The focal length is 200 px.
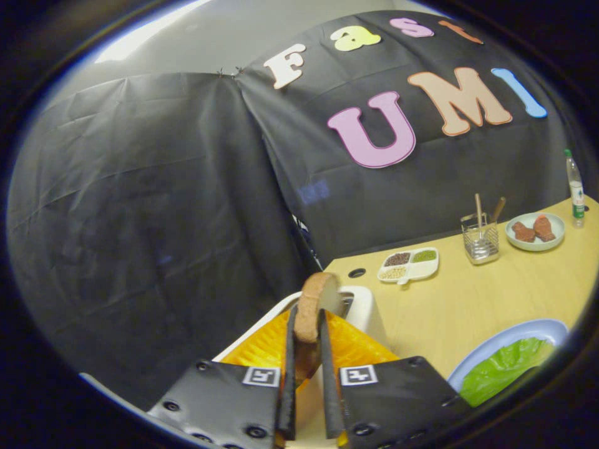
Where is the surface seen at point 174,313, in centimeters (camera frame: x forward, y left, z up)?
(44.9, 36.2, -28.5)

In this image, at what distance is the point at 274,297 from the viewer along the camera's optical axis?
2.303ft

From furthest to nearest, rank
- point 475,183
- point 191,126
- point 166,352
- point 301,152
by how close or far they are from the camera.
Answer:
point 301,152 → point 191,126 → point 475,183 → point 166,352

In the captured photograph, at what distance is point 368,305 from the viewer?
17.2cm

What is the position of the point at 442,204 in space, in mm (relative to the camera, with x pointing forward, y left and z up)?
(614, -517, 89)

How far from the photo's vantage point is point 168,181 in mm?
554

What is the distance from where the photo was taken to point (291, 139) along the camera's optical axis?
2.873 ft

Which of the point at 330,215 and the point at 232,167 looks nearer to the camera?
the point at 232,167

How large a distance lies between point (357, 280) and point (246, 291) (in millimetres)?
363

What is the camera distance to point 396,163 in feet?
2.204

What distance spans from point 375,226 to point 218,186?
0.624 metres

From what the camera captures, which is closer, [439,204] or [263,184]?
[439,204]

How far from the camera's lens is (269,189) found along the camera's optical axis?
0.851 meters

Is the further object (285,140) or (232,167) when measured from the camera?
(285,140)

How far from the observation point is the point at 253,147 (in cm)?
86.1

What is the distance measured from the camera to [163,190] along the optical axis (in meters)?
0.536

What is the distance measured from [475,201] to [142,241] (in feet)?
3.571

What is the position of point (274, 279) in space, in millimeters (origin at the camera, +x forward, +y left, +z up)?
(731, 96, -234)

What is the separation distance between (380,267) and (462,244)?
0.864 ft

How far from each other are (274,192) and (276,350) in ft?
2.690

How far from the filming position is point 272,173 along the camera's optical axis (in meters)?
0.895

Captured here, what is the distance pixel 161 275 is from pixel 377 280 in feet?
1.971

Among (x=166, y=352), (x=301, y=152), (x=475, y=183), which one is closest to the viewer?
(x=166, y=352)
